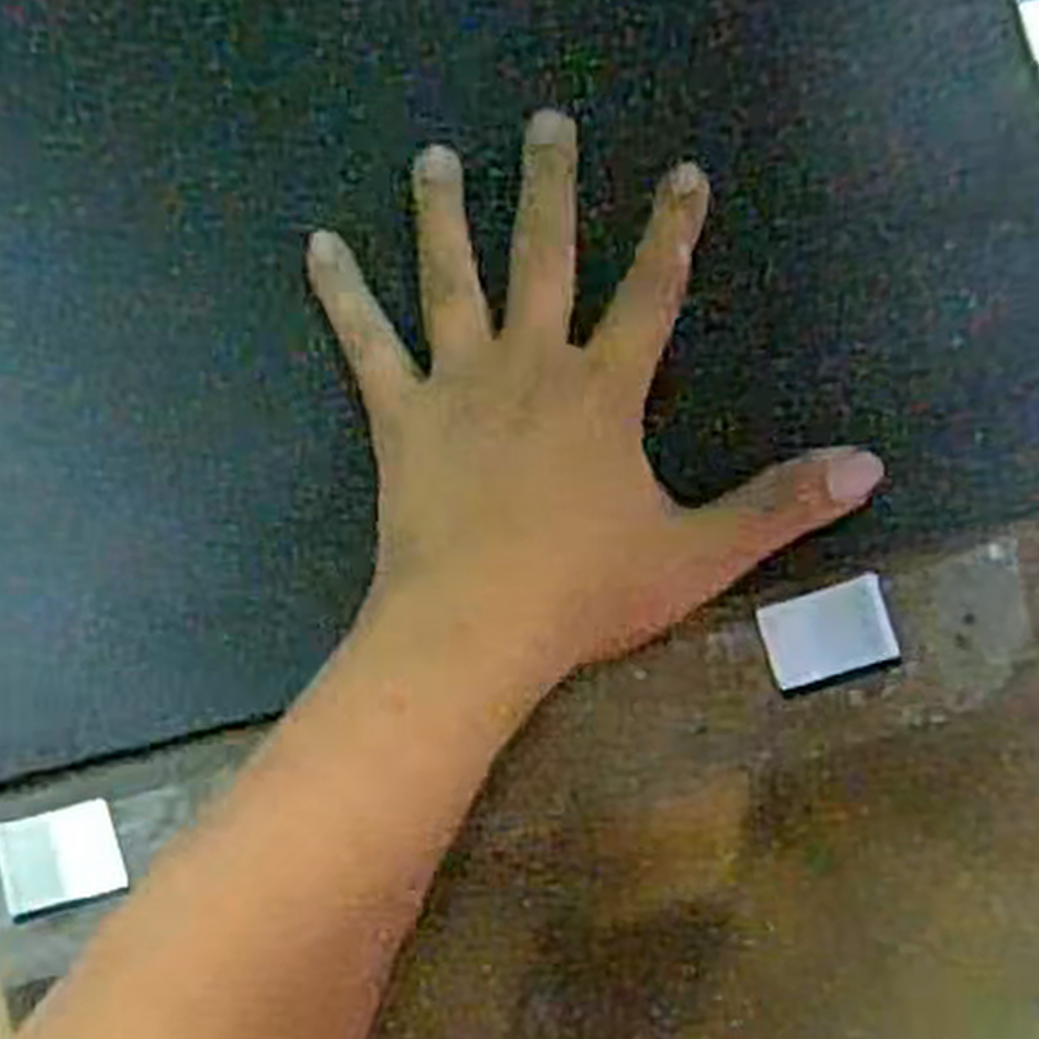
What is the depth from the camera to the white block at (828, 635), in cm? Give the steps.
Edges: (766, 658), (891, 618)
True size across the line of sight ≈ 4.1 cm
Size in the image = √((891 − 766)² + (658 − 618)²) = 131 px
Focal length ≈ 1420 px
Distance from the camera = focal length × true size ÷ size in the image = 1420 × 4.1 ÷ 131 = 44.4 cm
